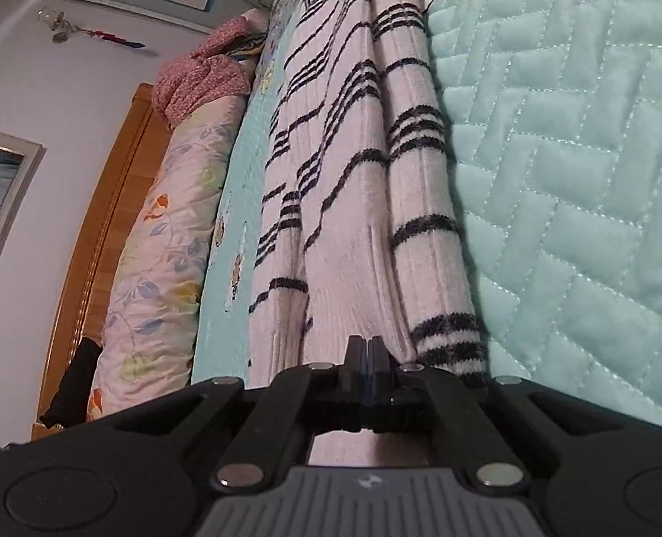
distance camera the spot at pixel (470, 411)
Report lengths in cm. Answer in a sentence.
Seen from the camera, the spot at pixel (470, 411) lies at a depth of 7.7 cm.
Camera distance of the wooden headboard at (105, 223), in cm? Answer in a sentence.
Relative to the camera, the wooden headboard at (105, 223) sits at a depth of 158.5 cm.
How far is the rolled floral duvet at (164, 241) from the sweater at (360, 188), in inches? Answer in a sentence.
The vector from the rolled floral duvet at (164, 241) to the sweater at (360, 188) has a length of 39.7 in.
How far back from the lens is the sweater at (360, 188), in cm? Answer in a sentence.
The sweater at (360, 188) appears at a camera distance of 16.5 cm.
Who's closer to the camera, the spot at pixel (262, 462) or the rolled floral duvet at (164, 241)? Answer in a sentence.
Measured from the camera, the closer of the spot at pixel (262, 462) and the rolled floral duvet at (164, 241) is the spot at pixel (262, 462).
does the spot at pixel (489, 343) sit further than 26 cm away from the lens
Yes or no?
no
